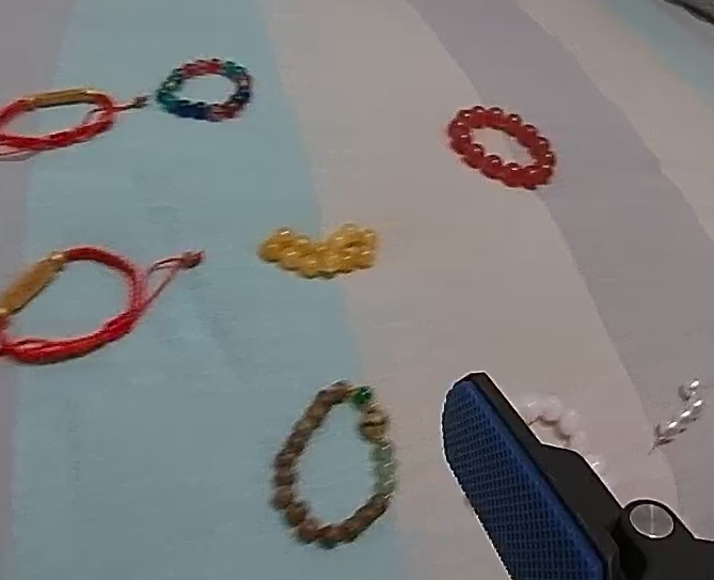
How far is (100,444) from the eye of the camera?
0.231 m

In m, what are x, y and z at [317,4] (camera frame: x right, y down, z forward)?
(-0.026, -0.241, 0.523)

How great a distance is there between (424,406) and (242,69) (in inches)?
9.93

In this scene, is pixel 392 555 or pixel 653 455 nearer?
pixel 392 555

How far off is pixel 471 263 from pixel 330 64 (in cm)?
19.2

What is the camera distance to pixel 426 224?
1.189 feet

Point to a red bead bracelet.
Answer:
(500, 147)

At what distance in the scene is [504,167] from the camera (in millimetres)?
409

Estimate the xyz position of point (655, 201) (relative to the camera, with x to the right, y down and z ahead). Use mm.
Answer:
(225, -56, 448)

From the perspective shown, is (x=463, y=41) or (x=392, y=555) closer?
(x=392, y=555)

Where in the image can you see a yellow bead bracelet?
[318,249]

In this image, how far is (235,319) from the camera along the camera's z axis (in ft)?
0.942

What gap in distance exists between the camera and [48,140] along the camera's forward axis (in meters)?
0.313

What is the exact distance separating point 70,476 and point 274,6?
1.356 feet

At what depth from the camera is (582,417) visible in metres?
0.308

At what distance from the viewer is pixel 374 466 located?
0.262 metres

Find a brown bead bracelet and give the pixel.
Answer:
(334, 465)

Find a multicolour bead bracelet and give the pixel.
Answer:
(206, 91)

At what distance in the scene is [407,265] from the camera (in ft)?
1.111

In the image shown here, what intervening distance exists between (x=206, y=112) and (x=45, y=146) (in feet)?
0.327

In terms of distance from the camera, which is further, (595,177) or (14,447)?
(595,177)
